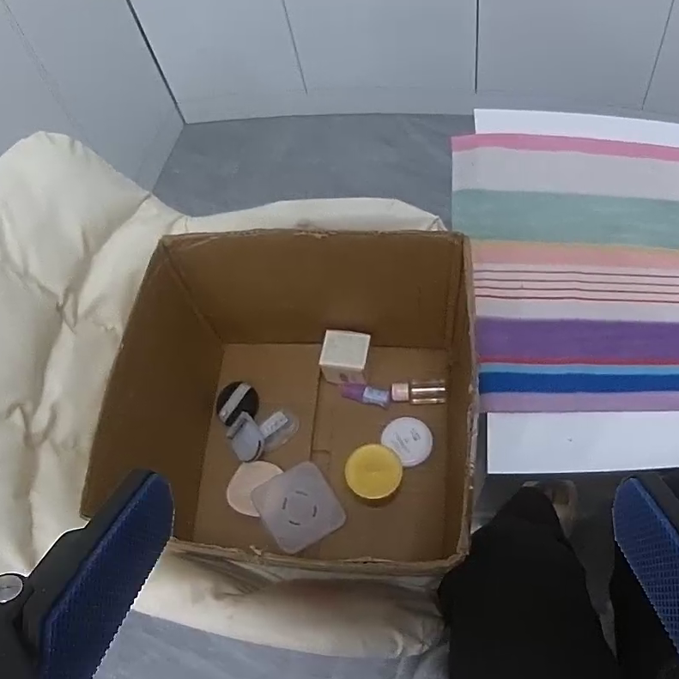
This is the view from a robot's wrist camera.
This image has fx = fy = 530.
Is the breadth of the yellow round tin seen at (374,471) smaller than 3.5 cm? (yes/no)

No

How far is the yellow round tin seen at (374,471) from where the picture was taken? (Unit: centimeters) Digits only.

50.2

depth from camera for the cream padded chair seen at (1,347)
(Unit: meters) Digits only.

0.440

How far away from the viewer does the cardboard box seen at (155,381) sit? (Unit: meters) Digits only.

0.472

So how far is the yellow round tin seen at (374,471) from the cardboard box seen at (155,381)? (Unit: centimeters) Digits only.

23.0

